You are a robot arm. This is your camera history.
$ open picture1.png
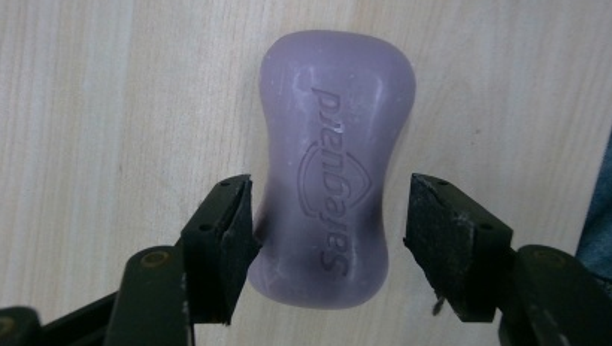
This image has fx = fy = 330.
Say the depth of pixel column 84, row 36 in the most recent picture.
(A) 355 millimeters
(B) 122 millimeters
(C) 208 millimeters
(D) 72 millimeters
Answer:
B
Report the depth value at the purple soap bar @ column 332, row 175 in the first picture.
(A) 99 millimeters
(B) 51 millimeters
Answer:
A
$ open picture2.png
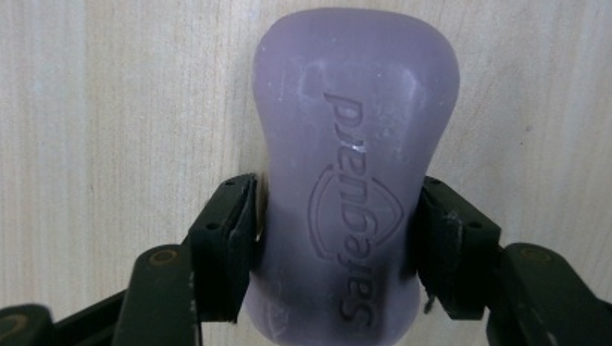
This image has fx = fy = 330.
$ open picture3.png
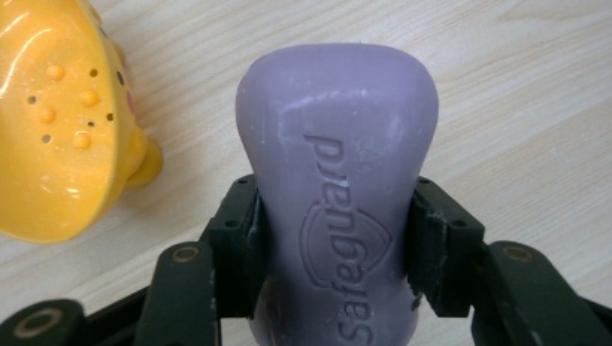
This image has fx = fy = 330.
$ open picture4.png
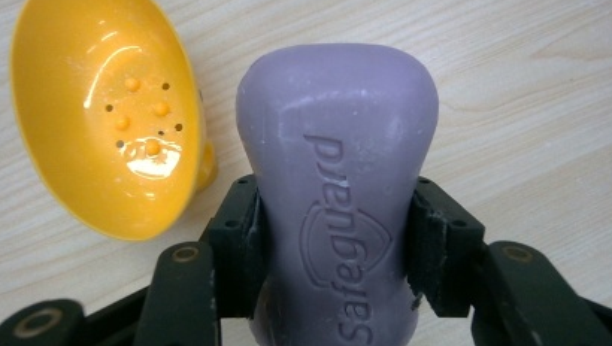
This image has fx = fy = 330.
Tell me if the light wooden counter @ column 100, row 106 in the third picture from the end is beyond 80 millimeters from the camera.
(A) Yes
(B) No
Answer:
A
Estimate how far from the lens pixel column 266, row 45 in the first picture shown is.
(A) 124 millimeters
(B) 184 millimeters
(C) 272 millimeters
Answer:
A
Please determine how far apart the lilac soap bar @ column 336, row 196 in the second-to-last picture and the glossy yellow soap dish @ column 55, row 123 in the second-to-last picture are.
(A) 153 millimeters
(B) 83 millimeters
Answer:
A
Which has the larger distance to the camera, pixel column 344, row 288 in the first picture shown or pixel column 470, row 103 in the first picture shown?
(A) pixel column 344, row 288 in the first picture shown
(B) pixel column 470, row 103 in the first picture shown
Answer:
B
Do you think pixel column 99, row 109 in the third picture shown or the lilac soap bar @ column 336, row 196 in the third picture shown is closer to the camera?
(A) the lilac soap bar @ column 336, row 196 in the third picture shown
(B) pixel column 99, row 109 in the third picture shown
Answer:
A
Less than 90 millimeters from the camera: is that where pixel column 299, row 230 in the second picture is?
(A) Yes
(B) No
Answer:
A
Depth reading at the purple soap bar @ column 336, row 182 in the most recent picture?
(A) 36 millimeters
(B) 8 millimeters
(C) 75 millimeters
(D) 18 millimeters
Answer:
C
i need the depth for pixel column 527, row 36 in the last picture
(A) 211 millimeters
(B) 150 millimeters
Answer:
A
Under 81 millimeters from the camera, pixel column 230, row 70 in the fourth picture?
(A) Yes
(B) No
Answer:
B
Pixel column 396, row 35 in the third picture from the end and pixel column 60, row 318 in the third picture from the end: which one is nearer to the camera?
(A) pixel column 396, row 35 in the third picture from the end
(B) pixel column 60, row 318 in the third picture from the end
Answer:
A
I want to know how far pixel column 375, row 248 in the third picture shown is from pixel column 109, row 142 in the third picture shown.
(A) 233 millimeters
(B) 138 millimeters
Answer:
B
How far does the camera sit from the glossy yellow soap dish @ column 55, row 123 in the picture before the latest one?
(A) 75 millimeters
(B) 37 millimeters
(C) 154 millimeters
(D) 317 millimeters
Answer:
C
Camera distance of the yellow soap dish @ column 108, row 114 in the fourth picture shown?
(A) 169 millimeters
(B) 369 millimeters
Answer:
A
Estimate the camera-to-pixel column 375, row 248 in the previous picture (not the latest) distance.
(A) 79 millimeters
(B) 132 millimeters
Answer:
A
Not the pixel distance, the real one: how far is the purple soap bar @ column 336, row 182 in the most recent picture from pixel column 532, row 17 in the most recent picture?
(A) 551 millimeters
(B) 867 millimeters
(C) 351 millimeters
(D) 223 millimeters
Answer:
D
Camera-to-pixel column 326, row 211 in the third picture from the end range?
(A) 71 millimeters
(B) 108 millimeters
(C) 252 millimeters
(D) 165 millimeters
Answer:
A
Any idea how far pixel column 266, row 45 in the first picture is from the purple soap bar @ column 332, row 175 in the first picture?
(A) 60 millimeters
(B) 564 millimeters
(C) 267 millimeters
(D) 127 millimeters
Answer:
A
